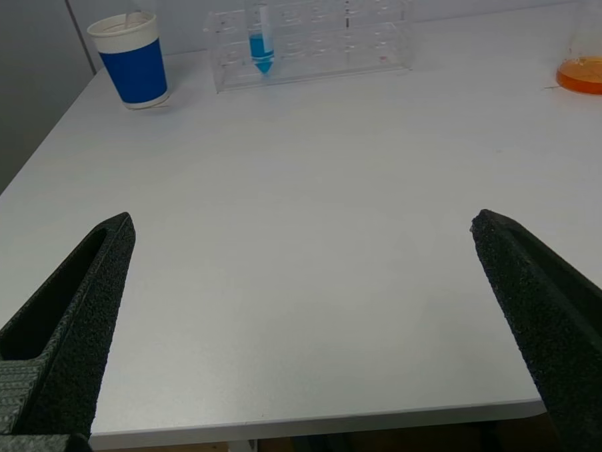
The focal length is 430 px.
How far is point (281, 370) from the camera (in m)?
0.238
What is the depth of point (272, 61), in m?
0.521
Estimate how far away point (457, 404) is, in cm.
21.2
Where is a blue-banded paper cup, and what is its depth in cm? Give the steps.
Position in the image: (127, 45)
Edge pixels: (104, 65), (161, 56)
Apparent span = √((161 − 104)² + (65 − 56)²) = 58 px
True span ≈ 6.4 cm
Depth = focal length × true span / apparent span = 430 × 6.4 / 58 = 47.4 cm
